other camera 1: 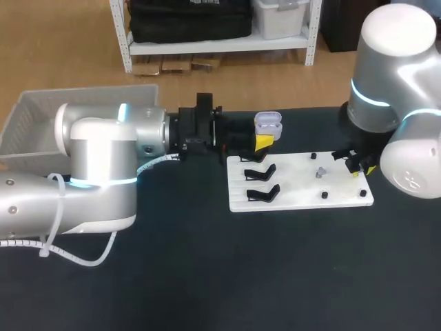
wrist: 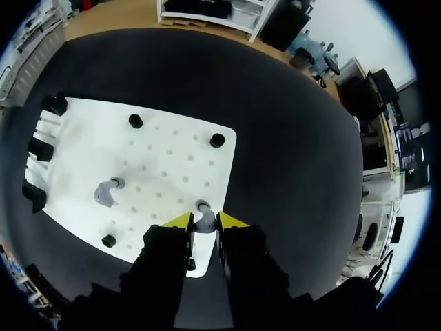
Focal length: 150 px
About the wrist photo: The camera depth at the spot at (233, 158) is 14.8 cm.
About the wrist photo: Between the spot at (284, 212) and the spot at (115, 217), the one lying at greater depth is the spot at (284, 212).
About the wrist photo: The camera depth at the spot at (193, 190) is 13.1 cm.
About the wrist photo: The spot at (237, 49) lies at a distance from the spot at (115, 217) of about 27.8 cm.
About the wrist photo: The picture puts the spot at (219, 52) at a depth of 17.4 cm.
